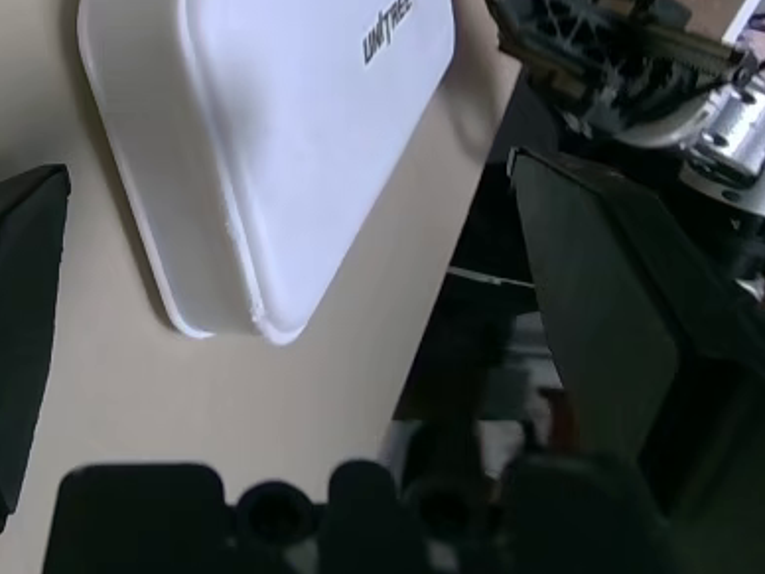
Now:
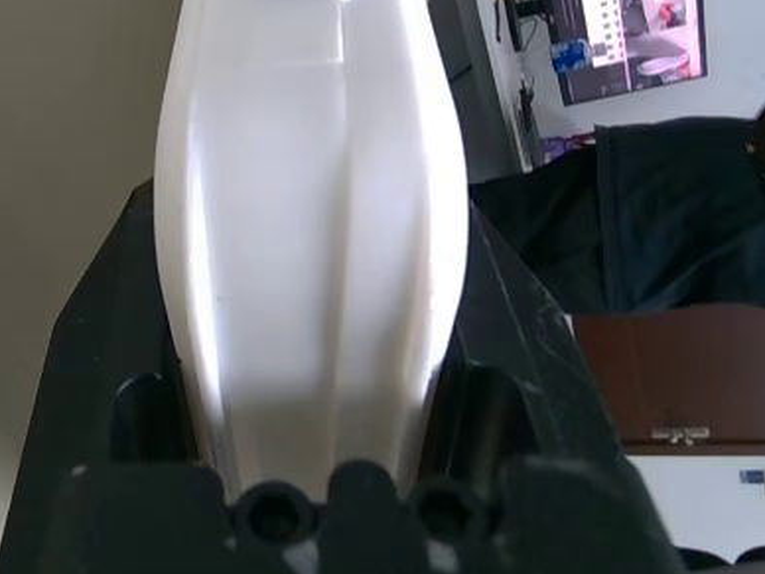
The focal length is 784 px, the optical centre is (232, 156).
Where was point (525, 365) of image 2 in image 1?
on the gripper
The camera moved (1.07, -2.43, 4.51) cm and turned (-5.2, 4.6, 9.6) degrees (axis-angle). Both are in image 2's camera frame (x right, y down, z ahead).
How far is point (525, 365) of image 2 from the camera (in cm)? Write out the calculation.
Match in image 1: it moves with the camera, so can't triangulate
Estimated depth ≈ 7.5 cm
